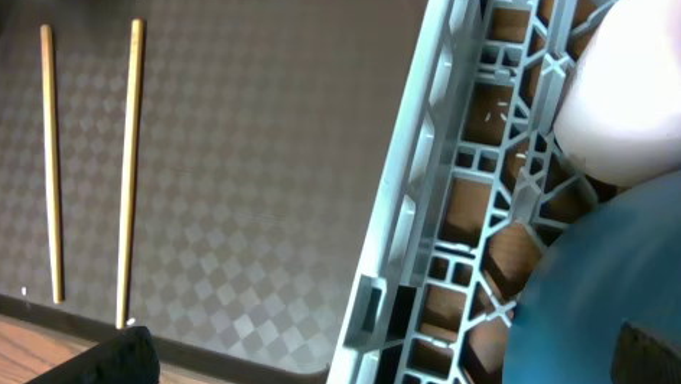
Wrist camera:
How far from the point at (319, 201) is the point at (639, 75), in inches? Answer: Approx. 7.7 in.
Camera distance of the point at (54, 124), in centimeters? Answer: Approx. 39.6 cm.
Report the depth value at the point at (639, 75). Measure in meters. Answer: Approx. 0.166 m.
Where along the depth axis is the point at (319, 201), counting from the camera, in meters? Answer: Approx. 0.310 m.
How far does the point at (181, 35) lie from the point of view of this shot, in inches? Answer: Approx. 14.9 in.
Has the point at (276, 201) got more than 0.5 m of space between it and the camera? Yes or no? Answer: No.
